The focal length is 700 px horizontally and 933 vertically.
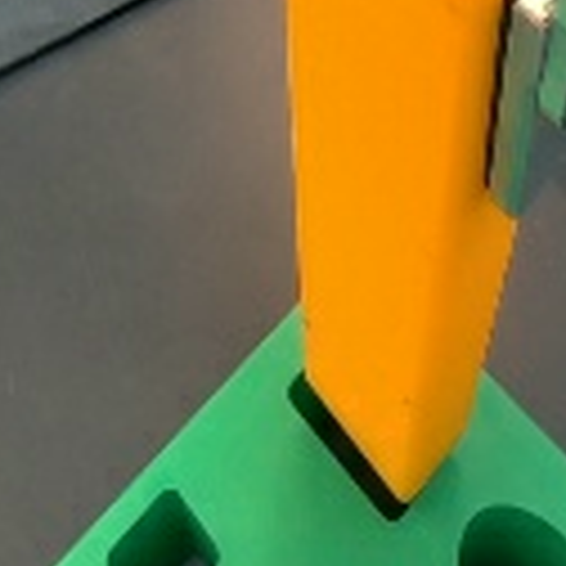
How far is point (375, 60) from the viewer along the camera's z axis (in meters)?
0.126

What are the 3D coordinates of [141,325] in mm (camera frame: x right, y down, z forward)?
(-62, 14, 326)

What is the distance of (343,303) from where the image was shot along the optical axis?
0.184 m

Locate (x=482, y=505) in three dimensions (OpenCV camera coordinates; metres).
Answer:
(0.066, 0.055, 0.227)

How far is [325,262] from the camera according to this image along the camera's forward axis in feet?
0.591

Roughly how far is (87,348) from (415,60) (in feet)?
0.776

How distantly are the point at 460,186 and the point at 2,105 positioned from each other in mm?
325

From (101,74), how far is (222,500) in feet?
0.749

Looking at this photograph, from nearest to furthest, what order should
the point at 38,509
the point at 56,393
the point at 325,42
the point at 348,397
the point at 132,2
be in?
the point at 325,42
the point at 348,397
the point at 38,509
the point at 56,393
the point at 132,2

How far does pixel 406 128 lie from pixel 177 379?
0.203 m

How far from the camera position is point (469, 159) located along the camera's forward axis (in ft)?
0.406

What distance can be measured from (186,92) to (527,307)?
0.200 meters

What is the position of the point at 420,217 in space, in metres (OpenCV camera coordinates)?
(0.027, -0.010, 0.138)

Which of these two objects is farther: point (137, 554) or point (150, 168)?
point (150, 168)

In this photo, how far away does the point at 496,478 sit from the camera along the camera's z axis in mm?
231

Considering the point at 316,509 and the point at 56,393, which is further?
the point at 56,393

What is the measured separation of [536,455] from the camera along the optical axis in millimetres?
233

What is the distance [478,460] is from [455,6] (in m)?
0.156

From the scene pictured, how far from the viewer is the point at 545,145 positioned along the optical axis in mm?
117

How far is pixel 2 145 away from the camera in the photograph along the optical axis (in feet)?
1.240

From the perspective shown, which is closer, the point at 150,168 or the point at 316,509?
the point at 316,509

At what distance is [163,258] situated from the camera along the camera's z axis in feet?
1.118

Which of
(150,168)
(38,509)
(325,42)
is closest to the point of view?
(325,42)
